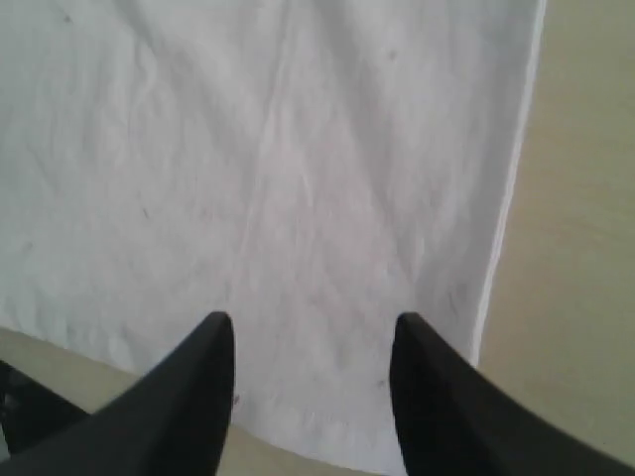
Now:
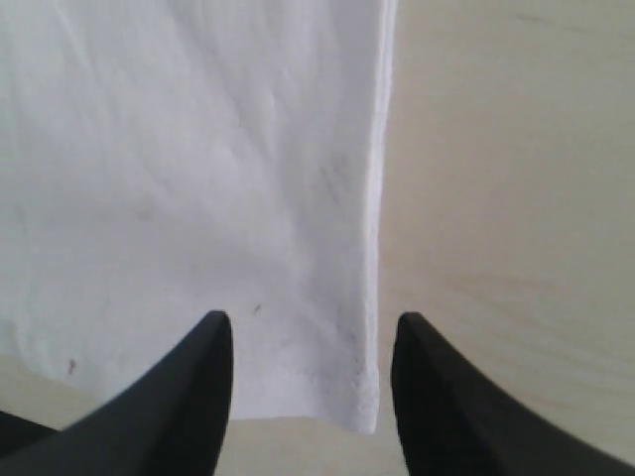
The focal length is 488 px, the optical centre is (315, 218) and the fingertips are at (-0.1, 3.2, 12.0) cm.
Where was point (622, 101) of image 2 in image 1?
out of view
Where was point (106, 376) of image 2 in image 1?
[261, 412]
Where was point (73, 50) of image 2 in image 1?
[305, 196]
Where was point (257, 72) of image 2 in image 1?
[416, 226]
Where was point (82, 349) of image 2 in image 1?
[249, 389]
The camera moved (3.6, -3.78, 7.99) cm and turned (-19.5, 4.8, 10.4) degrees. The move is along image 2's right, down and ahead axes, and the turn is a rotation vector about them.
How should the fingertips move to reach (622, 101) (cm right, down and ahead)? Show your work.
Same point in image 1: out of view, so can't triangulate
Estimated depth ≈ 11.4 cm
Right of the camera = (x - centre x) · depth / focal length = (622 - 315) · 11.4 / 488 = 7.2 cm
Down from the camera = (y - centre y) · depth / focal length = (101 - 218) · 11.4 / 488 = -2.7 cm
From the fingertips = (right, down, depth) - fingertips = (7.2, -2.7, 11.4) - (-0.1, 3.2, 12.0) = (7.3, -5.9, -0.6) cm
Between the fingers? no
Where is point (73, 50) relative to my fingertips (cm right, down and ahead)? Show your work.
Same point in image 1: (305, 196)
Lens distortion: small
Corrected for the turn = (305, 196) rotated by (19.5, -4.8, -10.4) degrees = (241, 27)
Shift in x = 241 - 73 = 168 px
Pixels from centre = 241 - 315 = -74 px
Depth = (focal length · move right - pixels from centre · move ahead) / shift = (488 · 3.6 - (-74) · 7.99) / 168 = (1756.8 - (-591.26)) / 168 = 2348.06 / 168 = 14.0 cm
Right of the camera = (x - centre x) · depth / focal length = (73 - 315) · 14.0 / 488 = -6.9 cm
Down from the camera = (y - centre y) · depth / focal length = (50 - 218) · 14.0 / 488 = -4.8 cm
From the fingertips = (right, down, depth) - fingertips = (-6.9, -4.8, 14.0) - (-0.1, 3.2, 12.0) = (-6.8, -8.0, 2.0) cm
Between the fingers? no
